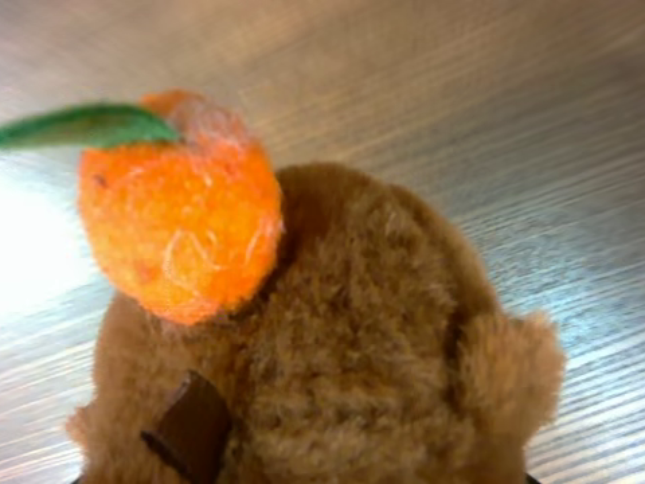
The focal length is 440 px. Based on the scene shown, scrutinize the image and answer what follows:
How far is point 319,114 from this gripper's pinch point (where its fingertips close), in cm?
11.2

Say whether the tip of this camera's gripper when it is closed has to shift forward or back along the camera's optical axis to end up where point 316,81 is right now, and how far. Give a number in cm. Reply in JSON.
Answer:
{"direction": "forward", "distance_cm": 7.2}

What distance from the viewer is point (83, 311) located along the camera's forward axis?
0.188m

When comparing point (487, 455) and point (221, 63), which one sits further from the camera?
point (221, 63)

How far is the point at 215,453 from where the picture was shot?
0.074 metres

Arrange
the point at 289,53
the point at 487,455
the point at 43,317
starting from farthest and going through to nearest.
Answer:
the point at 43,317 > the point at 289,53 > the point at 487,455

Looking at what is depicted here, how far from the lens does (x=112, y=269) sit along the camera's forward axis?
7.5 cm

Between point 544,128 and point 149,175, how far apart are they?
0.158 m

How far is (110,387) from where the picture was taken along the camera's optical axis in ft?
0.269

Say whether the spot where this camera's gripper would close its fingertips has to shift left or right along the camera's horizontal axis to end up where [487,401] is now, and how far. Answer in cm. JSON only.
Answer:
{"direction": "right", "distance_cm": 2.9}

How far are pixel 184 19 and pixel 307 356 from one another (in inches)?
5.53

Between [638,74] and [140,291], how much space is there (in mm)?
193

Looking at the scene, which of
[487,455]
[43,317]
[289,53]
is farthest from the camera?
[43,317]

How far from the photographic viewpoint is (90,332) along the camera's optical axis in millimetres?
190

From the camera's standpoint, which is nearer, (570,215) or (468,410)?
(468,410)

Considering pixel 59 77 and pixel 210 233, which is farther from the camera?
pixel 59 77

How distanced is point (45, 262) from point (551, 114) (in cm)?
21.6

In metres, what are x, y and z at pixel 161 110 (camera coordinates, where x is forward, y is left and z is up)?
(0.077, 0.029, 0.023)

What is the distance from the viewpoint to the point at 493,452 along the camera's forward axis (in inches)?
2.66

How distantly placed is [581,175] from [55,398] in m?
0.250

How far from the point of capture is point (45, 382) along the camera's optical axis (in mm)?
196

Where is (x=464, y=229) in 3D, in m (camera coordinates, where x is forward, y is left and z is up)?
(0.181, -0.059, 0.005)

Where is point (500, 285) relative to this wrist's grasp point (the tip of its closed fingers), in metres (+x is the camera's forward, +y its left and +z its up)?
(0.093, -0.077, 0.016)

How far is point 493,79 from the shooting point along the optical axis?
16.7 cm

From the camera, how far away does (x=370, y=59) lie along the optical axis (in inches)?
6.49

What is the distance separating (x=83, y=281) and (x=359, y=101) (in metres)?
0.137

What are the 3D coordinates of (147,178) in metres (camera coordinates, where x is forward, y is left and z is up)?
(0.070, 0.028, 0.010)
